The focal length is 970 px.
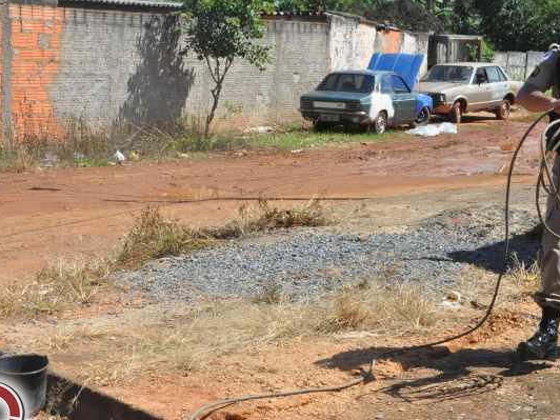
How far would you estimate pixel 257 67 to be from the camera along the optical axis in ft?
75.7

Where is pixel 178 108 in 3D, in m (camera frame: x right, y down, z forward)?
(-2.21, -2.20, 21.30)

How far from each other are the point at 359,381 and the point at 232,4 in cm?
1608

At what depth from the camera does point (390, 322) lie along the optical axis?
623cm

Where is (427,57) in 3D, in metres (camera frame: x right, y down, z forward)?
(5.33, -5.50, 34.80)

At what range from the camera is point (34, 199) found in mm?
12790

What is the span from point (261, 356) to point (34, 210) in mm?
6970

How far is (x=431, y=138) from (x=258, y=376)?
691 inches

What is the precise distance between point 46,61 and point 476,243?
1201cm

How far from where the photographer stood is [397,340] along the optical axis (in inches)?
233

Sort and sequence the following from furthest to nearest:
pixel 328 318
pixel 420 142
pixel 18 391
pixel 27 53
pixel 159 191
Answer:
pixel 420 142
pixel 27 53
pixel 159 191
pixel 328 318
pixel 18 391

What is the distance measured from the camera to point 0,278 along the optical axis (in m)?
8.23

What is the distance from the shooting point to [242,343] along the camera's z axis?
587 centimetres

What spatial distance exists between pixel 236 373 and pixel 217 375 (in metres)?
0.11

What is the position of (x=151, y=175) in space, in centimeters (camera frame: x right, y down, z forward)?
(-205, -55, 1555)

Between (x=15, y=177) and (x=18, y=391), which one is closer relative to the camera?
(x=18, y=391)

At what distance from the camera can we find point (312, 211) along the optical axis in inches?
389

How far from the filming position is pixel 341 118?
21.9 m

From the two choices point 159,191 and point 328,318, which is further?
point 159,191

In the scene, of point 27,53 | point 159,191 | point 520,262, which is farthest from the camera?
point 27,53

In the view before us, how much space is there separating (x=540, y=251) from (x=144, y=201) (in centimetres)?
625

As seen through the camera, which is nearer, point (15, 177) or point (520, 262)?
point (520, 262)

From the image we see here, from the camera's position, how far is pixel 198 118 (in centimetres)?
2150
